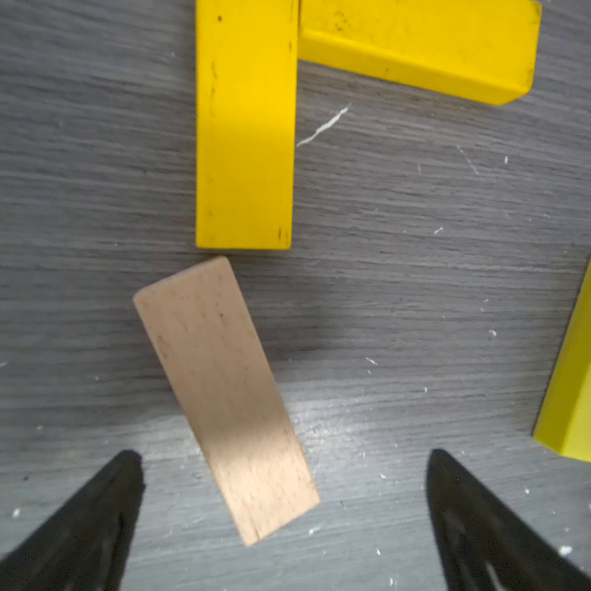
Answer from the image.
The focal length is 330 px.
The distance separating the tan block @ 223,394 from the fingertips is 1.0 inches.
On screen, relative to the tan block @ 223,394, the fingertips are lower.
